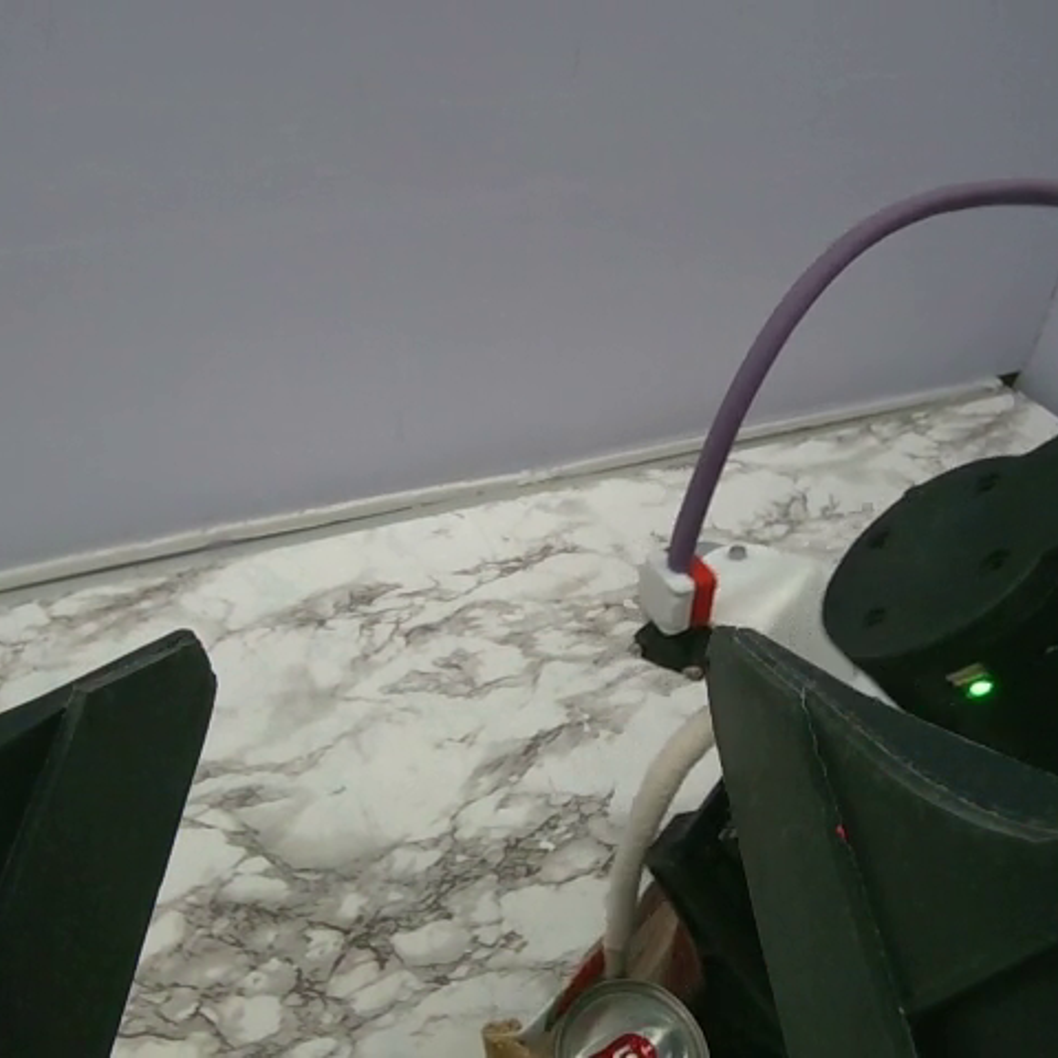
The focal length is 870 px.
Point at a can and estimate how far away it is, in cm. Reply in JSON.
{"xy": [620, 1019], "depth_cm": 29.4}
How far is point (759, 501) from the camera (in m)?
0.733
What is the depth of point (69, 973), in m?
0.100
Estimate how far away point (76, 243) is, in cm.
53.4
